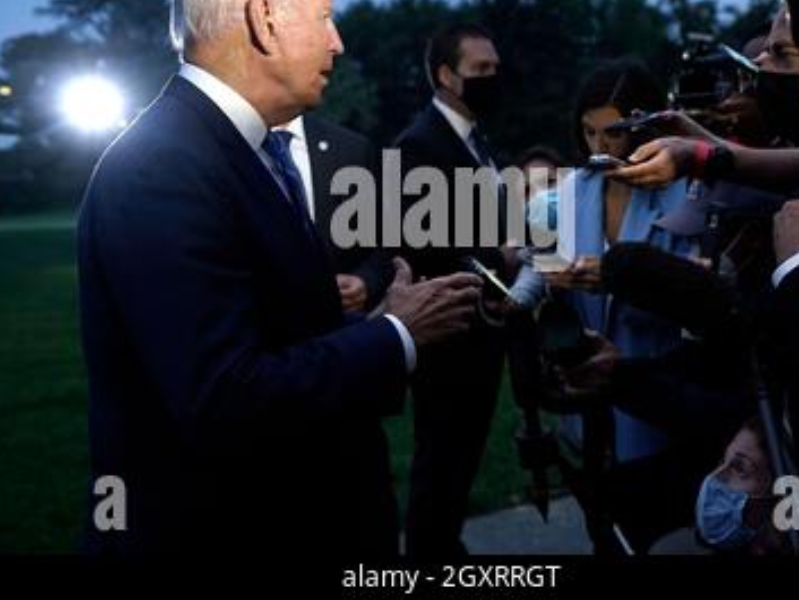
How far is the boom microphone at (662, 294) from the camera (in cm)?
220.5
